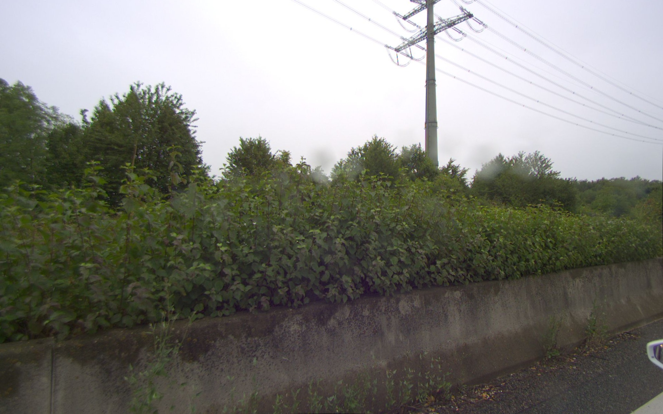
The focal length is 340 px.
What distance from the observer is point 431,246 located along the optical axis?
3300mm

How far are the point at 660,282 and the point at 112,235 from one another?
7.76 metres

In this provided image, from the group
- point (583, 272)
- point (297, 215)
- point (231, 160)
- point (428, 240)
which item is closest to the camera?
point (297, 215)

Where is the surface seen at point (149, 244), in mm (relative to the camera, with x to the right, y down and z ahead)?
(-1250, 228, 2304)

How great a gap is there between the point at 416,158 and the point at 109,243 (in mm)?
43126

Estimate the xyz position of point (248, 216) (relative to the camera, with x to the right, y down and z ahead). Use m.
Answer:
(-0.62, 0.05, 2.48)

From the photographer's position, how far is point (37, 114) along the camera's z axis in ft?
74.1

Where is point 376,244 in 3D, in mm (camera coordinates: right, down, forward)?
(375, 302, 3015)

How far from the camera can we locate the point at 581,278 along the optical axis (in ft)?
14.3

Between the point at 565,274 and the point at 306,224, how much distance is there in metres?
3.30

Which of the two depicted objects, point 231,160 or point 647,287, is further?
point 231,160

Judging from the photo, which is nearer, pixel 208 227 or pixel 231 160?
pixel 208 227

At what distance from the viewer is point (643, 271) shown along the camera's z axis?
17.4 ft

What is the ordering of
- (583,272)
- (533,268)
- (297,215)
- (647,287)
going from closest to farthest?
(297,215) → (533,268) → (583,272) → (647,287)

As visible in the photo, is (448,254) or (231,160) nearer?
(448,254)

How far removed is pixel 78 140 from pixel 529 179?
44.7m

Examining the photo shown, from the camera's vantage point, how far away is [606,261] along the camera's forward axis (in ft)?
15.7

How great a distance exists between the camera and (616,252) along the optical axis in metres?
4.82

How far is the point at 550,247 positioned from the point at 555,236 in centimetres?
15

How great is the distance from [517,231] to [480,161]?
4905cm

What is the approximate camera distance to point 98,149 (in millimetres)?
24631

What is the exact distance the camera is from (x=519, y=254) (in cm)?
370

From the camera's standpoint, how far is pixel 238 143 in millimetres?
32166
